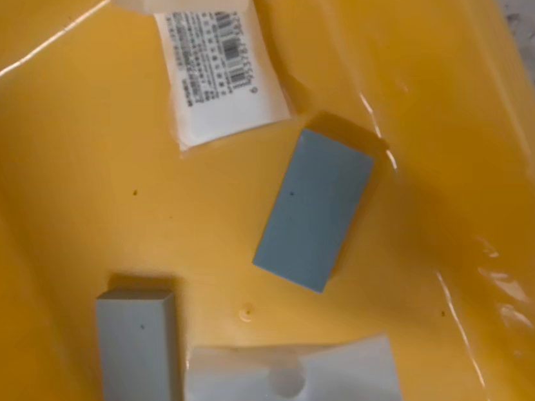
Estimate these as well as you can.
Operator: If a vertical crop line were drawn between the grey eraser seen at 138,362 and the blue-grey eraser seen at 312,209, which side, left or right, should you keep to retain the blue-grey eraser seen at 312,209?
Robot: right
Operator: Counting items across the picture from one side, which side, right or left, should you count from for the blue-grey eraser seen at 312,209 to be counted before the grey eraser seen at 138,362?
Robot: right
